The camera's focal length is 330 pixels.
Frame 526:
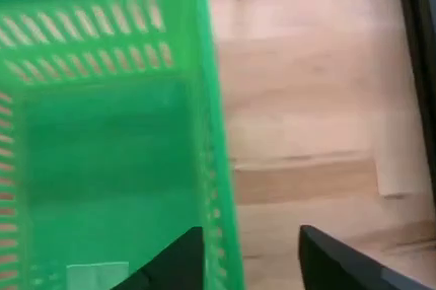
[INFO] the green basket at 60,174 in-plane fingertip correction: left 9 cm / up 0 cm
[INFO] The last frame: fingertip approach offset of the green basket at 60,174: 6 cm
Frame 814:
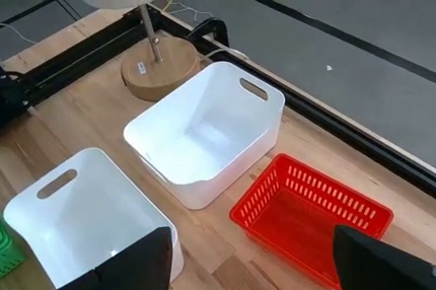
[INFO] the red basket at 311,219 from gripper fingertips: 34 cm
